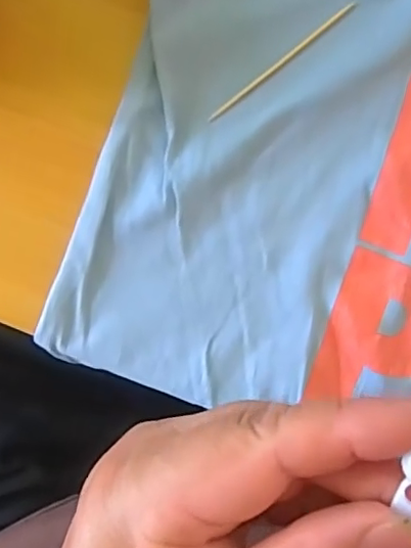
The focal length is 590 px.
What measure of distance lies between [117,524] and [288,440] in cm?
4.3

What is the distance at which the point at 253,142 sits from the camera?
20.5 cm

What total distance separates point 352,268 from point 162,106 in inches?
3.40

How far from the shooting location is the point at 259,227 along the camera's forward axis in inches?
8.16

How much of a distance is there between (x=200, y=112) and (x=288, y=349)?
88 millimetres

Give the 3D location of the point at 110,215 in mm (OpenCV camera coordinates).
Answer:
(-32, -20, 211)

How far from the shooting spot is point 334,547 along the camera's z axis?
13.0 cm

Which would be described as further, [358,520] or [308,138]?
[308,138]

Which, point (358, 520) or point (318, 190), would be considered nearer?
point (358, 520)

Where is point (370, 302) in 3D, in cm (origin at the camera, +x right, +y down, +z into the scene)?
(5.8, 1.0, 20.1)

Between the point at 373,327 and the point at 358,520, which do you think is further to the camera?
the point at 373,327

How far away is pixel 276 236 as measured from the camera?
0.677ft

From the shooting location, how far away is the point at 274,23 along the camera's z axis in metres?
0.20

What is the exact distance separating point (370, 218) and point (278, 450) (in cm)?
10.3

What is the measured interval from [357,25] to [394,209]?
64 millimetres

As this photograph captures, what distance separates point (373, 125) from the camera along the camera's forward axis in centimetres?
20.0

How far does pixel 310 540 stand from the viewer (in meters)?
0.13

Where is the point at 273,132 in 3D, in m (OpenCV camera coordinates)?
(0.024, -0.049, 0.204)

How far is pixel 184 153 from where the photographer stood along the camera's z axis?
0.21m

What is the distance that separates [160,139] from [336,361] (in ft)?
0.33

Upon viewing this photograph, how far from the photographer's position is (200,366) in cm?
21.1
